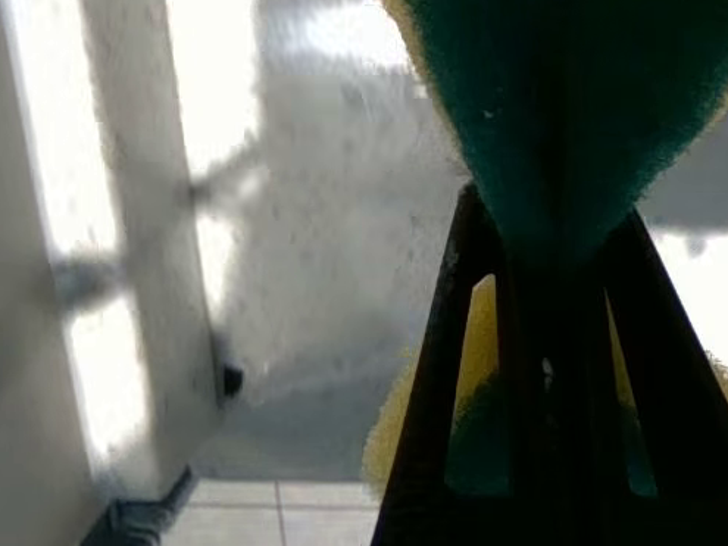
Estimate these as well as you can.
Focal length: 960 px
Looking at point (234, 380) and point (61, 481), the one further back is point (234, 380).
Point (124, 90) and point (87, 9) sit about 2 centimetres from each other.
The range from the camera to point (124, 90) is 22 centimetres.
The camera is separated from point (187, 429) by 26 centimetres.
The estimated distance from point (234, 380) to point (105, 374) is 5 centimetres.
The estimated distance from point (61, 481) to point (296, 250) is 8 centimetres.
